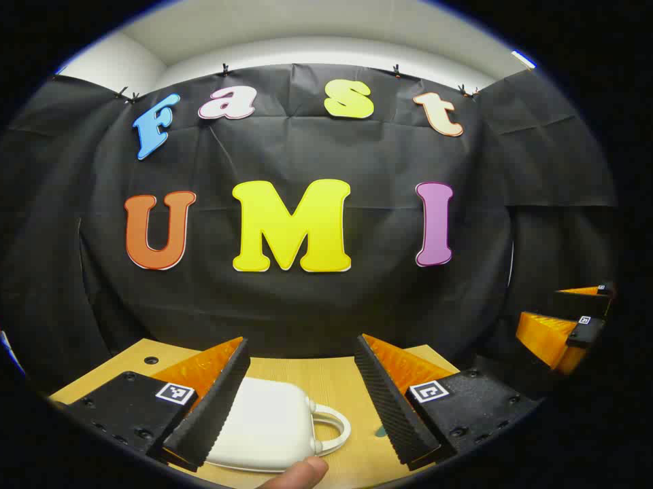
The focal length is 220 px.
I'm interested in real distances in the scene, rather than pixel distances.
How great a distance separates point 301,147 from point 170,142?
48.0 cm

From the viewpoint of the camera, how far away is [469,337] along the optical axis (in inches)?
25.24

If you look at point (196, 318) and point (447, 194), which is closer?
point (196, 318)

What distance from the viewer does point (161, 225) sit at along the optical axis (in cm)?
53.9

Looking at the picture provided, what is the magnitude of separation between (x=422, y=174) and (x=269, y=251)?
0.56 meters

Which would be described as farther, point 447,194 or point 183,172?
point 447,194

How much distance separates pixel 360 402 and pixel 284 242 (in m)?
0.51

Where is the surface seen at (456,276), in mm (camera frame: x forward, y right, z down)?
(647, 457, 122)

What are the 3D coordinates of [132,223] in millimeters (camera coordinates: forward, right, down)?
(516, -665, -89)

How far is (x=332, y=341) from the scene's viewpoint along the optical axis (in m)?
0.61

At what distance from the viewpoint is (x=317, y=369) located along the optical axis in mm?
502

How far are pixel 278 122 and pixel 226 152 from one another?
200 millimetres

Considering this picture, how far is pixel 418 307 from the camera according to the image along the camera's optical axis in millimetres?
636

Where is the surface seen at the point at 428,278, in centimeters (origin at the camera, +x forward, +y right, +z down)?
(63.7, 33.4, 12.4)

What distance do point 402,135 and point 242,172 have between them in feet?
1.82

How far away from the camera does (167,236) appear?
54.1 cm

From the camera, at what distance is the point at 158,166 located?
1.747 feet

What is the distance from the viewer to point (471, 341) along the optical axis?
2.112ft

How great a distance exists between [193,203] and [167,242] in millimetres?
164

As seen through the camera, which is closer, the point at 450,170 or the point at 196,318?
the point at 196,318

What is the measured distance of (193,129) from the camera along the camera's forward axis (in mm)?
538
